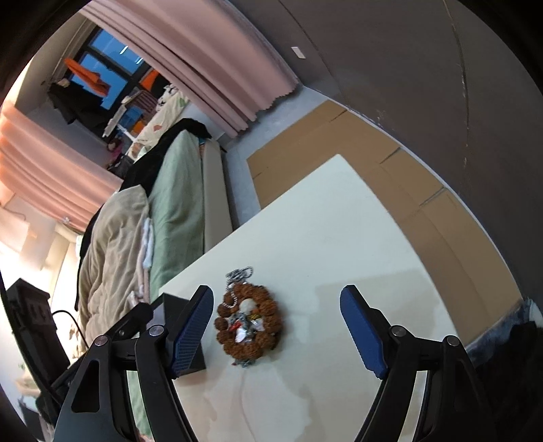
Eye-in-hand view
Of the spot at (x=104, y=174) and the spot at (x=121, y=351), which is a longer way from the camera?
the spot at (x=104, y=174)
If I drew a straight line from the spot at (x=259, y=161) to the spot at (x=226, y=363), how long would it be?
approximately 45.8 inches
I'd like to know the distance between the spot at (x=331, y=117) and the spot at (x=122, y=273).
approximately 46.9 inches
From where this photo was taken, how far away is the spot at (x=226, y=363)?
approximately 8.9 inches
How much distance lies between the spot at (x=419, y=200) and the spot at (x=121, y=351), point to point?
approximately 29.8 inches
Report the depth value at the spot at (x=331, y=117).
approximately 39.4 inches
